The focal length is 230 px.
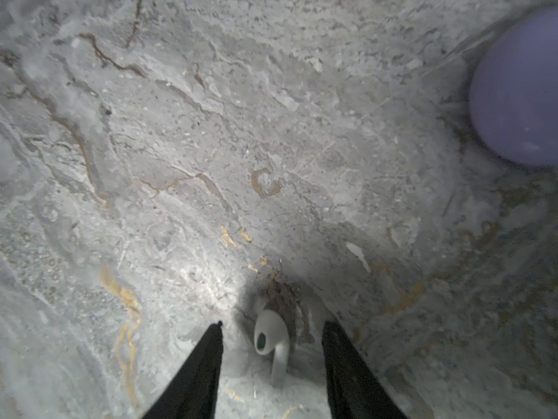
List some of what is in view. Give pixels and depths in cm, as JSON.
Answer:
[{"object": "white stemmed earbud", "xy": [272, 342], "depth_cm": 10.1}, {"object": "closed lavender case", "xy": [547, 83], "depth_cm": 7.7}]

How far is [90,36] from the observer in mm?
118

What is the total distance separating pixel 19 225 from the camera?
0.126m

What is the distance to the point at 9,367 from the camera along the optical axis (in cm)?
12.8

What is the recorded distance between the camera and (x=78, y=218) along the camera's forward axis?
12.1 cm

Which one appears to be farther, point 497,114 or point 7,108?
point 7,108

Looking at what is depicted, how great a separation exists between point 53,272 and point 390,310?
170 millimetres

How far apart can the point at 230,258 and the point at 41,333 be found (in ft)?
0.377

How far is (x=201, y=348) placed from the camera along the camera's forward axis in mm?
77

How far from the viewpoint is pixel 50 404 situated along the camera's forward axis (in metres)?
0.125

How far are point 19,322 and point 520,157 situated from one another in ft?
0.808

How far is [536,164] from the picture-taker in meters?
0.085

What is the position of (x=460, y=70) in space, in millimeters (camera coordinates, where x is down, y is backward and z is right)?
(-53, -96, 74)

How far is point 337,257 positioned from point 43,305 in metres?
0.158

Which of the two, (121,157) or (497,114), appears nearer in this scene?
(497,114)

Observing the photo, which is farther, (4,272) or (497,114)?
(4,272)

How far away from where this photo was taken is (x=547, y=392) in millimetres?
94

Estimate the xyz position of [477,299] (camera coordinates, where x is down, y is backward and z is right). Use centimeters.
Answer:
(3.4, -9.7, 8.0)
